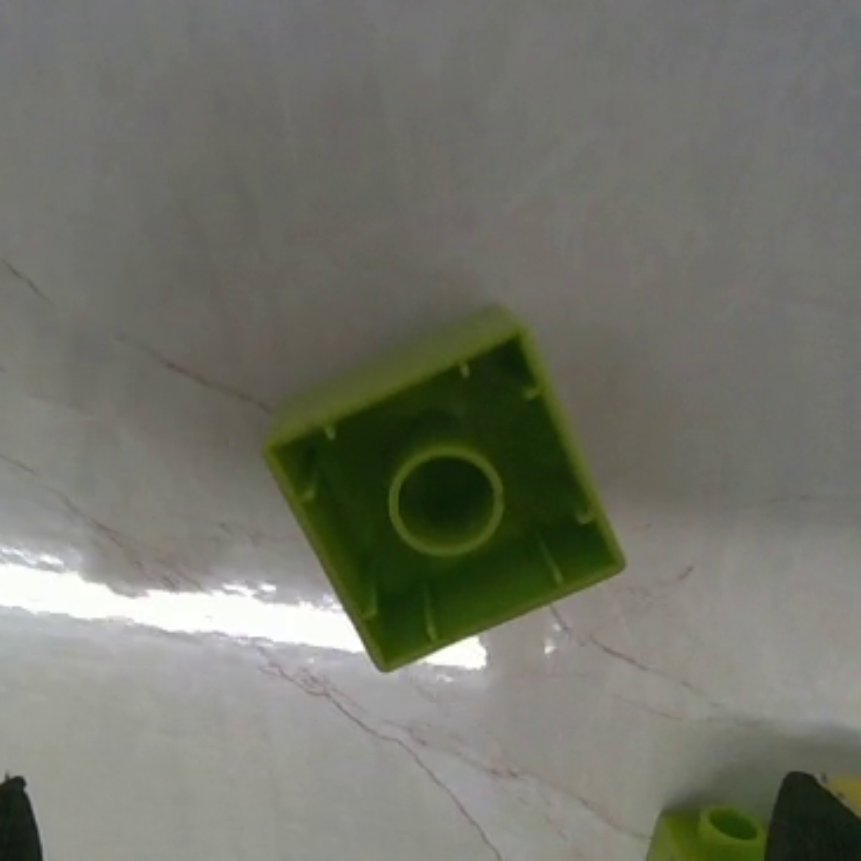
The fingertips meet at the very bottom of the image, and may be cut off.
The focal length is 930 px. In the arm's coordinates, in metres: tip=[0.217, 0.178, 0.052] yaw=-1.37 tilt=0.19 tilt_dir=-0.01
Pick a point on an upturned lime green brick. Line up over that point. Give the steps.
Upturned lime green brick: pixel (447, 489)
Going straight down, the gripper lands at: (388, 641)
Gap right in the picture ≈ 0.008 m
Gap up in the picture ≈ 0.028 m
Picture right, in the arm's axes = (cos(yaw), sin(yaw)) = (cos(-1.37), sin(-1.37)) = (0.199, -0.980)
Picture up, in the arm's axes = (-sin(yaw), cos(yaw)) = (0.980, 0.199)
Move = gap right × picture right + gap up × picture up = 0.008 × (0.199, -0.980) + 0.028 × (0.980, 0.199) = (0.029, -0.002) m
New position = tip + move = (0.217, 0.178) + (0.029, -0.002) = (0.246, 0.176) m
Distance to move = √(0.029² + (-0.002)²) = 0.029 m
Already lined up (within 0.02 m)? 0.029 ≥ 0.02, so no
